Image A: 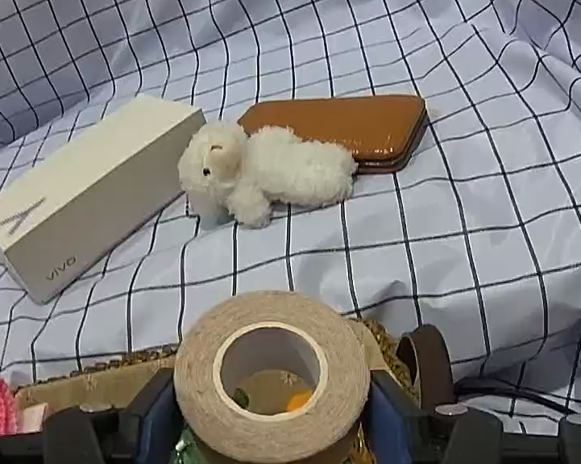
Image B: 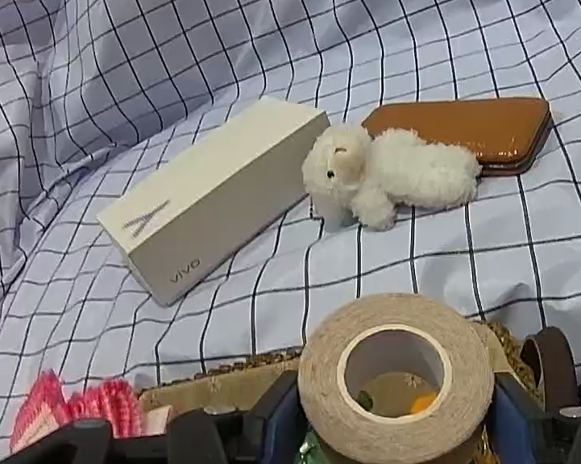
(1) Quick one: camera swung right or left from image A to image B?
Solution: left
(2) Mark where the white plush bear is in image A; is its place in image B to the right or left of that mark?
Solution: right
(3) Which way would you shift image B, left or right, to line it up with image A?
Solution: left
